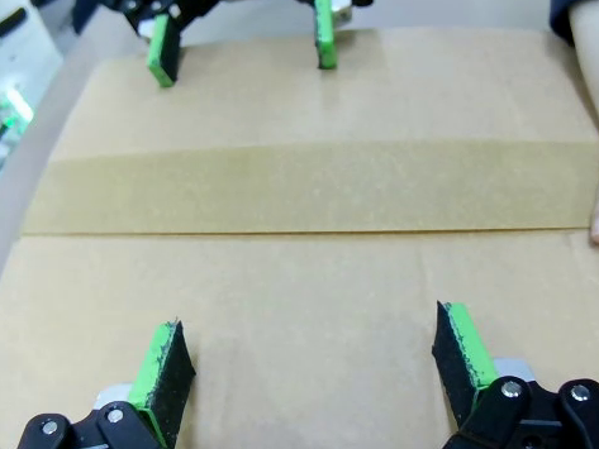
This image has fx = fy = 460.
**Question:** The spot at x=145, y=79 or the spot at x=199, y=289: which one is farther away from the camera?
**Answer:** the spot at x=145, y=79

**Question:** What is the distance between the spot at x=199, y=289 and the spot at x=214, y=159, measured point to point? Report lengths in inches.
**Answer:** 3 in

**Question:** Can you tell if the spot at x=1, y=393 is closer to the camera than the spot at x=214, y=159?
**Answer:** yes

